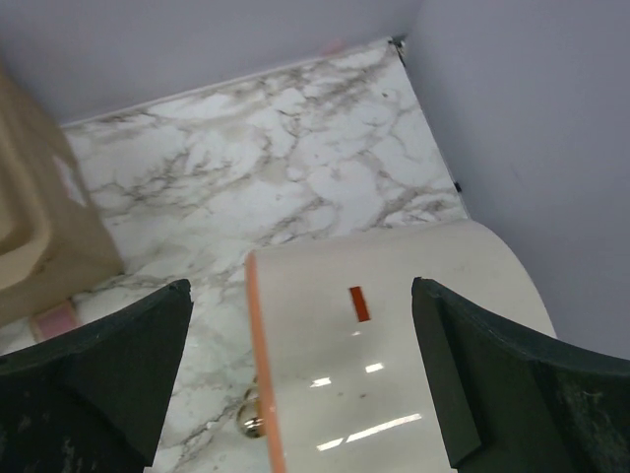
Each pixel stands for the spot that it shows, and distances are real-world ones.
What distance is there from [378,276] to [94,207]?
1.231 ft

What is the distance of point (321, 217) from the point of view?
1.579 ft

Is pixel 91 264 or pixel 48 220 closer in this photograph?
pixel 48 220

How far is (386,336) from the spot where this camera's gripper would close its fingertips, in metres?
0.08

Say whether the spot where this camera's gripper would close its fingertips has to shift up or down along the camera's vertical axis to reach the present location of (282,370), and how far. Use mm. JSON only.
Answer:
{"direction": "down", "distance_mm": 49}

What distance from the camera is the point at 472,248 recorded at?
0.25 metres

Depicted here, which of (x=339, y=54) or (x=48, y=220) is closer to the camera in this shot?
(x=48, y=220)

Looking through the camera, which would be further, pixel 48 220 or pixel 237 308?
pixel 237 308

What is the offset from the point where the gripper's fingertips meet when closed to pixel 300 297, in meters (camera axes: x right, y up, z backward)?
(-0.004, -0.014, -0.073)

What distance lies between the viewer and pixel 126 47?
16.24 inches

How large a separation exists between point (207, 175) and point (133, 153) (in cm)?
9.7

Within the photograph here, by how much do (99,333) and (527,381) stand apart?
94 millimetres

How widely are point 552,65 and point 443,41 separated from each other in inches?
6.84

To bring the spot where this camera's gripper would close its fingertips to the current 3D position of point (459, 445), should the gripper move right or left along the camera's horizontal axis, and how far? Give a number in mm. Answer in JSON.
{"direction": "right", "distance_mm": 44}

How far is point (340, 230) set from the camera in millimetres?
480

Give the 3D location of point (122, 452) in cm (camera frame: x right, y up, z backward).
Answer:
(-4.9, -5.4, -9.6)

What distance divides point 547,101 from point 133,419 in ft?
1.36

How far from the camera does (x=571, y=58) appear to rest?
325mm

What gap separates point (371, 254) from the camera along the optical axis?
0.25 metres

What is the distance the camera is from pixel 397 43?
0.55m

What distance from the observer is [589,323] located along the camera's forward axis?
0.40 meters

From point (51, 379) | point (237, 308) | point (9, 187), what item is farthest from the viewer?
point (237, 308)

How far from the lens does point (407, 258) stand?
24.4cm

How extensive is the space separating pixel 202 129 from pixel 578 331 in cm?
49.9

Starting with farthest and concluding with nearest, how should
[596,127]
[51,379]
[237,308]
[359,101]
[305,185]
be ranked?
[359,101]
[305,185]
[237,308]
[596,127]
[51,379]

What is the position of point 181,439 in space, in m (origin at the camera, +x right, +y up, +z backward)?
(-0.149, -0.218, -0.417)

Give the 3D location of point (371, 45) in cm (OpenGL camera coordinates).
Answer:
(7.6, 27.3, -54.1)
